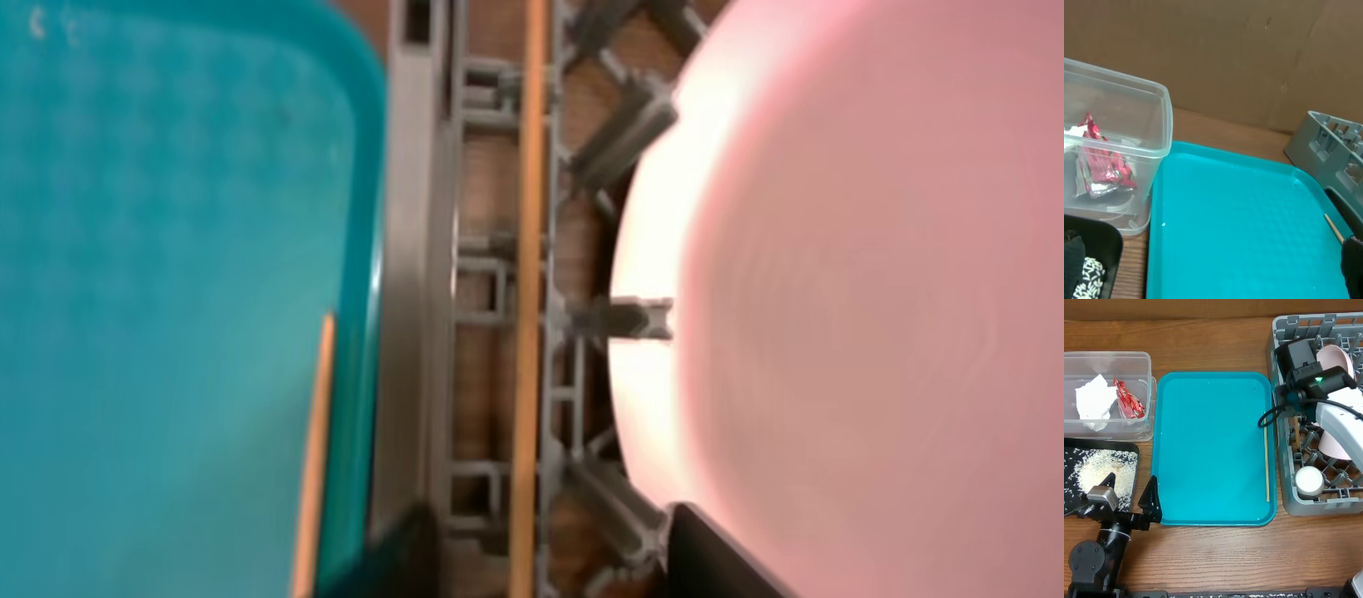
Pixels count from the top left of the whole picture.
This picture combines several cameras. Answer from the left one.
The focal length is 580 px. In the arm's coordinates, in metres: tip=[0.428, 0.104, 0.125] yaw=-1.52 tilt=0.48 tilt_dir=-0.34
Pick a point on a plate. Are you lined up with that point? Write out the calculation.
Plate: at (881, 307)
Where the gripper would land: (486, 417)
Gap right in the image ≈ 0.143 m
Gap up in the image ≈ 0.042 m
Image right, in the arm's axes = (cos(yaw), sin(yaw)) = (cos(-1.52), sin(-1.52)) = (0.051, -0.999)
Image up, in the arm's axes = (-sin(yaw), cos(yaw)) = (0.999, 0.051)
Move = gap right · image right + gap up · image up = 0.143 · (0.051, -0.999) + 0.042 · (0.999, 0.051) = (0.049, -0.141) m
Goal = tip + move = (0.428, 0.104) + (0.049, -0.141) = (0.477, -0.037) m
Length of the move = √(0.049² + (-0.141)²) = 0.149 m
Lined up (within 0.02 m)? 0.149 ≥ 0.02, so no
